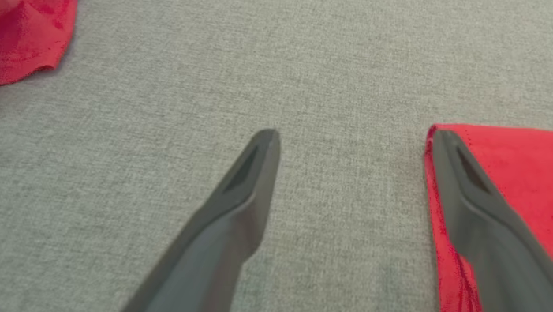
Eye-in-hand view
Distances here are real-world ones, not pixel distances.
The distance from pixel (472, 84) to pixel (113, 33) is 20 cm.
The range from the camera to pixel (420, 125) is 18 cm.
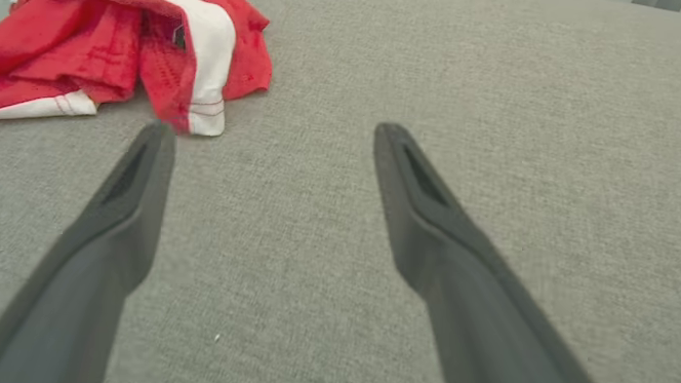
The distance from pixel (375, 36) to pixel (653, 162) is 17 cm.
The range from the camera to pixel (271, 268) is 21 cm.
